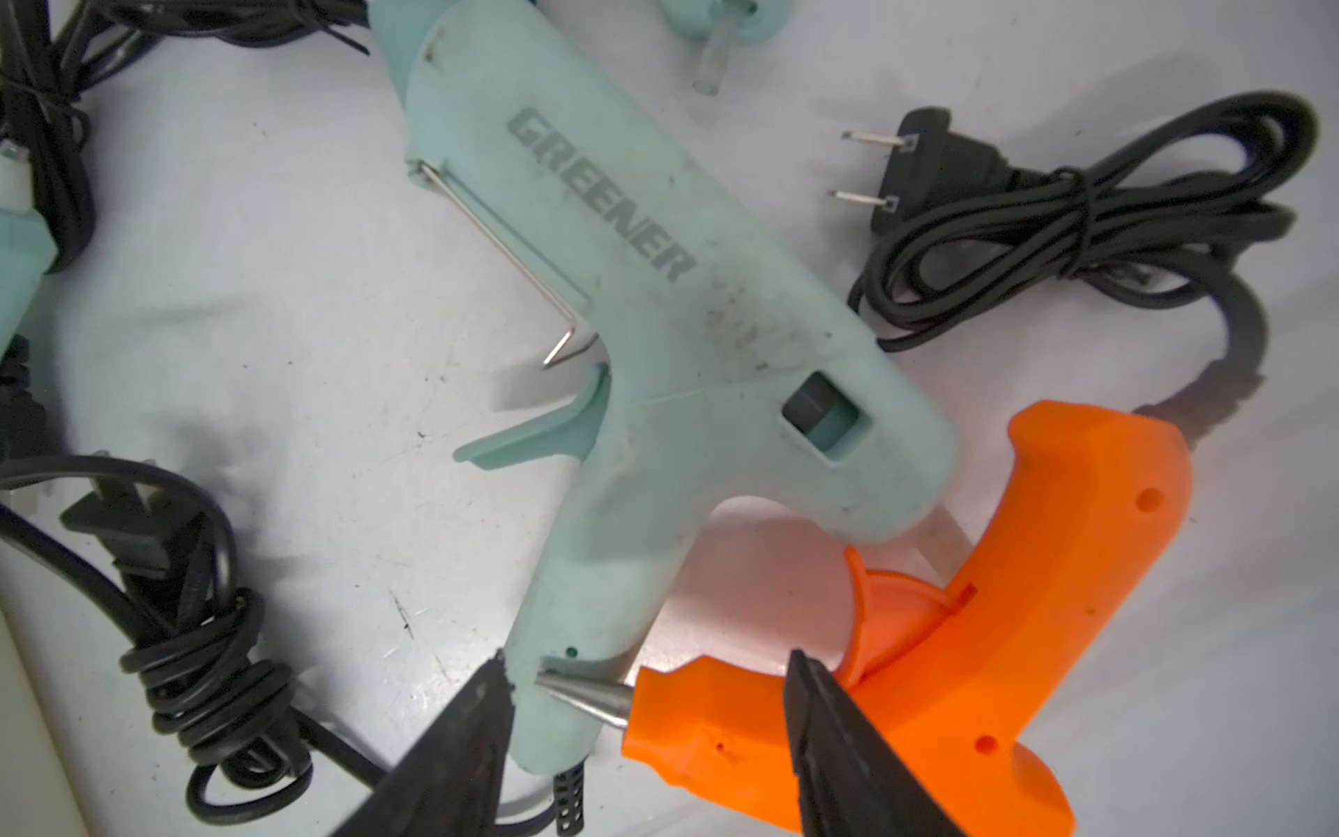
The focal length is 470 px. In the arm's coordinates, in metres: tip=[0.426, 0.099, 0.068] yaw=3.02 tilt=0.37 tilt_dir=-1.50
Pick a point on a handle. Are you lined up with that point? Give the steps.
Handle: at (630, 521)
Spot straight below the gripper: (663, 623)
Offset right in the image ≈ -0.007 m
Offset up in the image ≈ 0.027 m
Image right, in the arm's axes = (cos(yaw), sin(yaw)) = (cos(3.02), sin(3.02)) = (-0.993, 0.121)
Image up, in the arm's axes = (-sin(yaw), cos(yaw)) = (-0.121, -0.993)
Move = offset right × image right + offset up × image up = -0.007 × (-0.993, 0.121) + 0.027 × (-0.121, -0.993) = (0.004, -0.028) m
Goal = tip + move = (0.426, 0.099) + (0.004, -0.028) = (0.430, 0.071) m
Distance to move = √(0.004² + (-0.028)²) = 0.028 m
Lined up (within 0.02 m)? 0.028 ≥ 0.02, so no
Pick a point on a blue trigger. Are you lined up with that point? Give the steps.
Blue trigger: at (565, 431)
Spot straight below the gripper: (663, 623)
Offset right in the image ≈ -0.026 m
Offset up in the image ≈ 0.045 m
Image right, in the arm's axes = (cos(yaw), sin(yaw)) = (cos(3.02), sin(3.02)) = (-0.993, 0.121)
Image up, in the arm's axes = (-sin(yaw), cos(yaw)) = (-0.121, -0.993)
Move = offset right × image right + offset up × image up = -0.026 × (-0.993, 0.121) + 0.045 × (-0.121, -0.993) = (0.020, -0.048) m
Goal = tip + move = (0.426, 0.099) + (0.020, -0.048) = (0.446, 0.051) m
Distance to move = √(0.020² + (-0.048)²) = 0.052 m
Lined up (within 0.02 m)? 0.052 ≥ 0.02, so no
